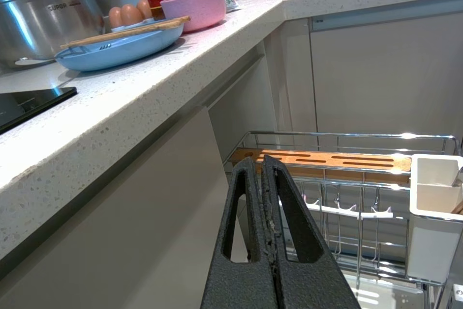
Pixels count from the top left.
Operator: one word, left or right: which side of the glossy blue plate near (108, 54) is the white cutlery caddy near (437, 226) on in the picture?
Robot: Right
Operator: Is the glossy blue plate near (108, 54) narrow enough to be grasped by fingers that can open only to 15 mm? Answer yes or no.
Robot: No
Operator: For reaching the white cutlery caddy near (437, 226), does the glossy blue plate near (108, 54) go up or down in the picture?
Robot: Down
